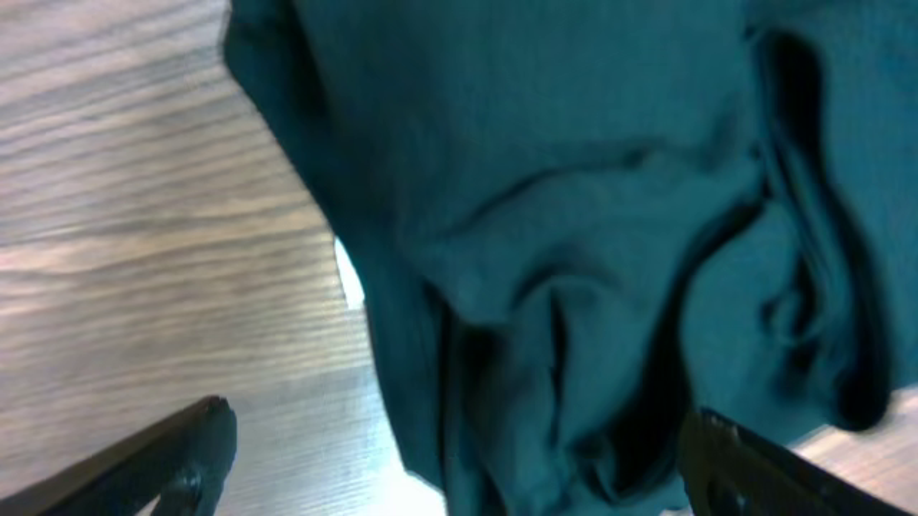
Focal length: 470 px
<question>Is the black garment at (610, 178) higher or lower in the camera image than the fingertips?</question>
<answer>Higher.</answer>
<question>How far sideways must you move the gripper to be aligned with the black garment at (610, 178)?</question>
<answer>5.3 centimeters to the right.</answer>
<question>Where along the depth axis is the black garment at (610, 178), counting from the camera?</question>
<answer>About 16.2 centimeters.</answer>
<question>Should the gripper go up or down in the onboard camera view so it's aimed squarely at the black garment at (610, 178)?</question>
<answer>Up.</answer>
